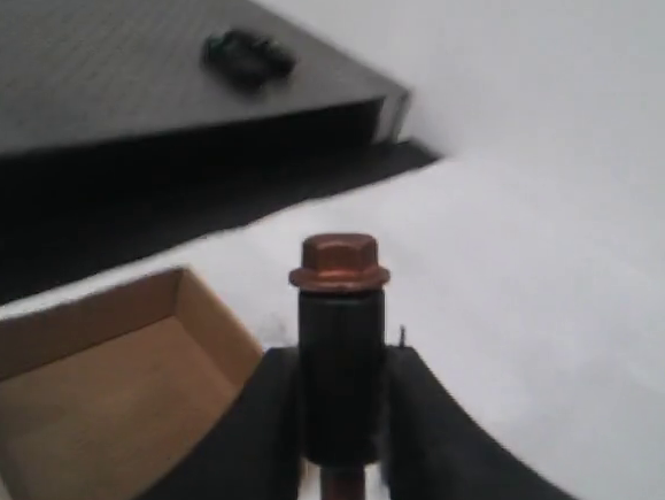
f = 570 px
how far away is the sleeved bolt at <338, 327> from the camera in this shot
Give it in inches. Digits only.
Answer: 4.1
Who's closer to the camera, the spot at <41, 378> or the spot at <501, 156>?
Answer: spot at <41, 378>
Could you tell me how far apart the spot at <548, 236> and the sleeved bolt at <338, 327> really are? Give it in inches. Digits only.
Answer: 23.8
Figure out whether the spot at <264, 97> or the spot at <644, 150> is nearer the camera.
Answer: spot at <644, 150>
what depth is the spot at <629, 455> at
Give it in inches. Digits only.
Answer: 16.7
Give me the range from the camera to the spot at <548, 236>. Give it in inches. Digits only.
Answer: 25.8
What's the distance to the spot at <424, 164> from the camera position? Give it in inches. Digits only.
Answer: 28.9
